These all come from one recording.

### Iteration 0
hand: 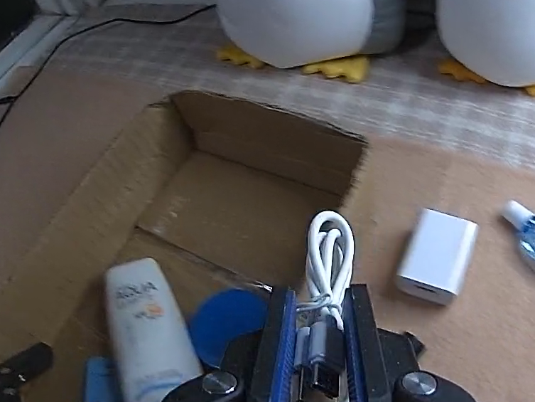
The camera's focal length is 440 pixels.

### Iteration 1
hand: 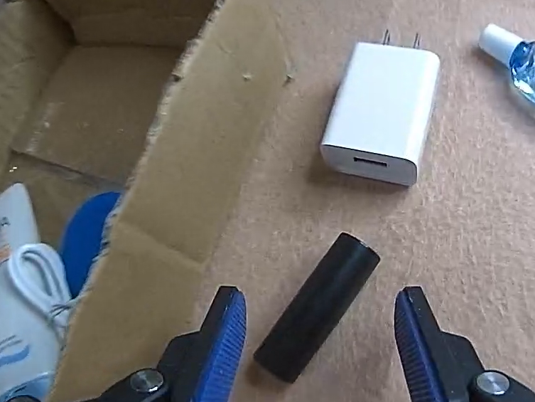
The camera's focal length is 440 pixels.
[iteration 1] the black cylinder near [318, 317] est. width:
1.7 cm
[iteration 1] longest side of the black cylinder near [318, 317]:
5.2 cm
